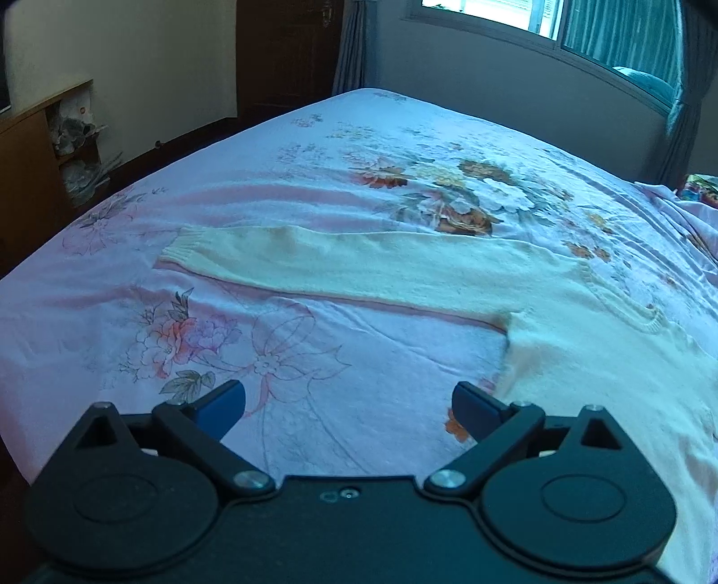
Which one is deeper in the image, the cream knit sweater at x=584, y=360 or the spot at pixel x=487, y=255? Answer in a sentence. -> Out of the spot at pixel x=487, y=255 and the cream knit sweater at x=584, y=360, the one further from the camera is the spot at pixel x=487, y=255.
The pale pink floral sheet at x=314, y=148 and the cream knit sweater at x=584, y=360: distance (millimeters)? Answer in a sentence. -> Taking depth into account, the pale pink floral sheet at x=314, y=148 and the cream knit sweater at x=584, y=360 are 577 mm apart.
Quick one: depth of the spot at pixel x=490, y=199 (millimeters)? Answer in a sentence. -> From the lens, the spot at pixel x=490, y=199 is about 522 mm away.
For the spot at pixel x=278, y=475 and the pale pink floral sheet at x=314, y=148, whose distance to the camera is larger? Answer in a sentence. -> Between the spot at pixel x=278, y=475 and the pale pink floral sheet at x=314, y=148, the one lying at greater depth is the pale pink floral sheet at x=314, y=148.
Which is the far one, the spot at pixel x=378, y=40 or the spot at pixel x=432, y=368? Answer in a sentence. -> From the camera's viewpoint, the farther of the spot at pixel x=378, y=40 and the spot at pixel x=432, y=368 is the spot at pixel x=378, y=40.
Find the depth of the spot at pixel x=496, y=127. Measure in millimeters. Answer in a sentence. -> The spot at pixel x=496, y=127 is at a depth of 977 mm.
